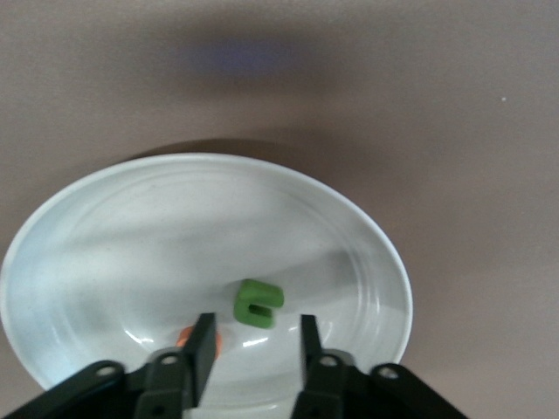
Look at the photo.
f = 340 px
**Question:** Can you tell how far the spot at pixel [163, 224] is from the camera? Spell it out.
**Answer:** Sixteen centimetres

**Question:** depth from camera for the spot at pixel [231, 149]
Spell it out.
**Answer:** Fifteen centimetres

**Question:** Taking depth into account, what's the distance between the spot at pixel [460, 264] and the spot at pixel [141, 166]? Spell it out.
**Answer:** Seventeen centimetres

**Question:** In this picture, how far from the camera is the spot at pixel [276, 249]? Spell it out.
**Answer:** Seventeen centimetres

